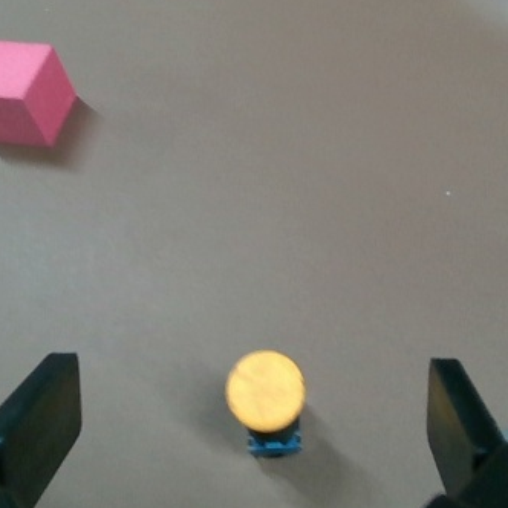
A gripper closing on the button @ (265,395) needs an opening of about 0.038 meters.
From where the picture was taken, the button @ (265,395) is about 0.287 meters away.
